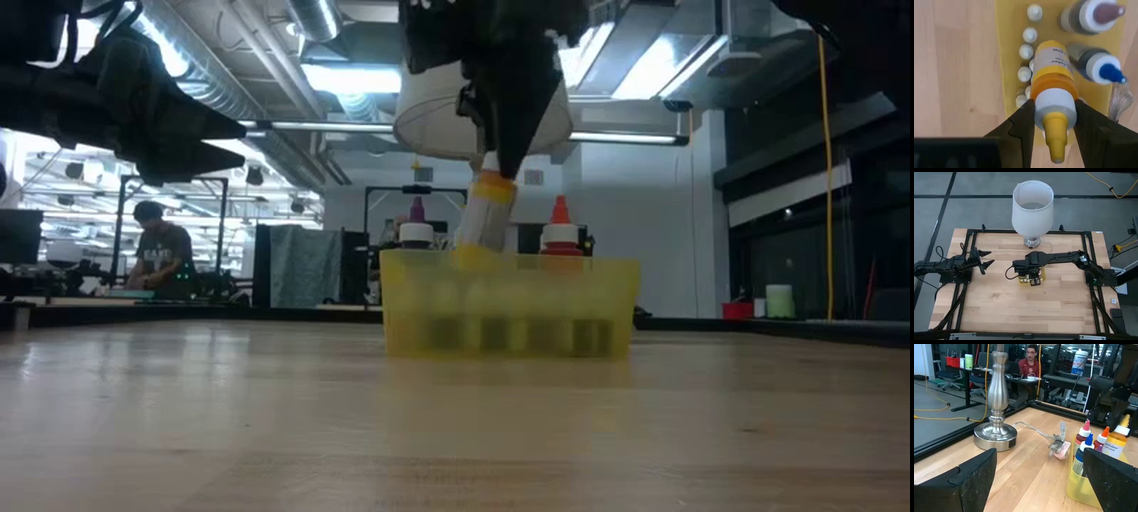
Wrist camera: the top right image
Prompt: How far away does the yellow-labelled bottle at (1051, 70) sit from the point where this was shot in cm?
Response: ~11.3 cm

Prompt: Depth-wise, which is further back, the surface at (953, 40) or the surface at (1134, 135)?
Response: the surface at (953, 40)

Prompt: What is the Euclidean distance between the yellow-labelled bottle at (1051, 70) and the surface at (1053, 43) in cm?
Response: ~5.0 cm

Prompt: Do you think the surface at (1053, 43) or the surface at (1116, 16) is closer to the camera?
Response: the surface at (1116, 16)

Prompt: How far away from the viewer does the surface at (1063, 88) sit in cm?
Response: ~10.2 cm

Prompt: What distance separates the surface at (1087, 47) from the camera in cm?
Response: ~16.3 cm

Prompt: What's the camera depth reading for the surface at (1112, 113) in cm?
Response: ~22.6 cm

